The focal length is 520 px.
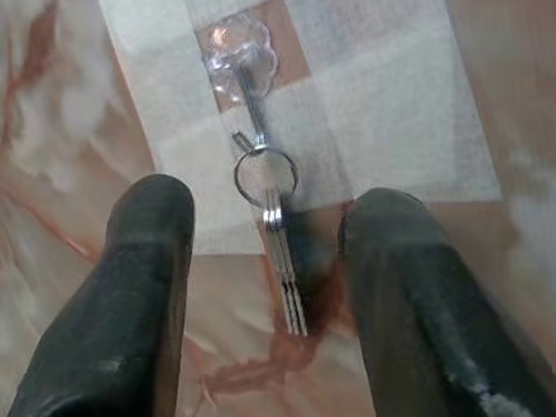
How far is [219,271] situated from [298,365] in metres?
0.04

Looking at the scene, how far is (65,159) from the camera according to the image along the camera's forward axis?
0.657 ft

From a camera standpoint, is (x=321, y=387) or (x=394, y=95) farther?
(x=321, y=387)

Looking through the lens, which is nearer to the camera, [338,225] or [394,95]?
[394,95]

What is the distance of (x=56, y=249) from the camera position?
9.04 inches

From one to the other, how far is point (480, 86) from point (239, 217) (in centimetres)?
7.9

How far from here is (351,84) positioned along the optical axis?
125mm

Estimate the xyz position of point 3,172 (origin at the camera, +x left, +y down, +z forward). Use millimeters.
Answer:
(131, -17, 232)

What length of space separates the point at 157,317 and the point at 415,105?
0.08 meters

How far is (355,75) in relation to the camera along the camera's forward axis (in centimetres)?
12.4

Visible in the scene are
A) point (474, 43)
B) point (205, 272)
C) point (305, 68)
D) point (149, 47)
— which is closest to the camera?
point (474, 43)

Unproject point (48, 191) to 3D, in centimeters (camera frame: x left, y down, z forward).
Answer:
(10.1, -0.7, 21.6)

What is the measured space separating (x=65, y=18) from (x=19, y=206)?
105 mm

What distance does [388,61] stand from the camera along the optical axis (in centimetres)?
11.8

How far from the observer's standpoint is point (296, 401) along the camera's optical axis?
17.9cm

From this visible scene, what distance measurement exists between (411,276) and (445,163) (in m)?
0.05

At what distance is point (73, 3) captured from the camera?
165mm

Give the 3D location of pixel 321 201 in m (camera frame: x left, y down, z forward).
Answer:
(-0.012, -0.002, 0.141)

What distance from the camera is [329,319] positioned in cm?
15.5

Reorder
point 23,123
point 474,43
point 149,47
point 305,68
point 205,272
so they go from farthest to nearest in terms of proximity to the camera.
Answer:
point 23,123
point 205,272
point 149,47
point 305,68
point 474,43

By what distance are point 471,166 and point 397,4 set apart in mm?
40

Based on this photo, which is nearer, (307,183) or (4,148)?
(307,183)

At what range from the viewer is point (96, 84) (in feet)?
0.57
